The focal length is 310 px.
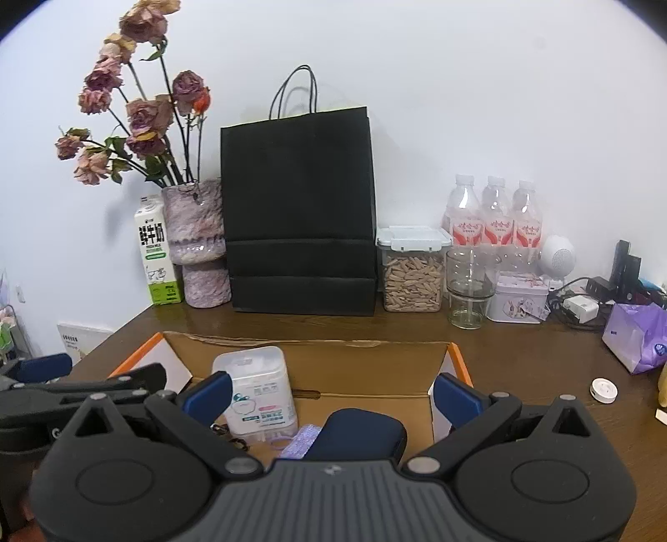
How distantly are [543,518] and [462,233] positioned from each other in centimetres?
51.0

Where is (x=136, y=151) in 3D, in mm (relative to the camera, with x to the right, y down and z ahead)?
(-315, -238, 375)

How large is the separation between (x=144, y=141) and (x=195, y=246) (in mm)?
215

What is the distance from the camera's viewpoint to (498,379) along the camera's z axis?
13.12 inches

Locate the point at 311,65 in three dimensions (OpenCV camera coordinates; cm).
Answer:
(-4.4, -44.4, 46.0)

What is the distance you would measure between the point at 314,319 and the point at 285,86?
1.414ft

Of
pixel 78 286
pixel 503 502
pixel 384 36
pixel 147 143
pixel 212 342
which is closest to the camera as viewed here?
pixel 503 502

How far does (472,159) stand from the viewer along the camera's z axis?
1.592 feet

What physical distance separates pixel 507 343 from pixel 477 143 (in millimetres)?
358

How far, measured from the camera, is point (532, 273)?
0.49 metres

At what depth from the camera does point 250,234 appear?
50.3 cm

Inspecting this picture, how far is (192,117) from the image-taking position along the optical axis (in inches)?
13.06

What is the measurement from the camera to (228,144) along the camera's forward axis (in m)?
0.45

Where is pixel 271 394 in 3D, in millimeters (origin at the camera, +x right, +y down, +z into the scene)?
(-53, 79, 251)

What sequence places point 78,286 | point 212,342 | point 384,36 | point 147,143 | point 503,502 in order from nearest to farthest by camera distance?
point 503,502, point 212,342, point 147,143, point 384,36, point 78,286

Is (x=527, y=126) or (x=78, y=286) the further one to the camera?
(x=78, y=286)

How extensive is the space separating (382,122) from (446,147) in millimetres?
125

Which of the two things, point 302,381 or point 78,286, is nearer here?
point 302,381

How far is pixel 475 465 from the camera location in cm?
5.3

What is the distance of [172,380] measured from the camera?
0.33 metres

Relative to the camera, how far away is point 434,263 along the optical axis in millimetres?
471

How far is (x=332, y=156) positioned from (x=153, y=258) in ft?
1.38

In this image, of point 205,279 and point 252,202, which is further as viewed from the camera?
point 205,279
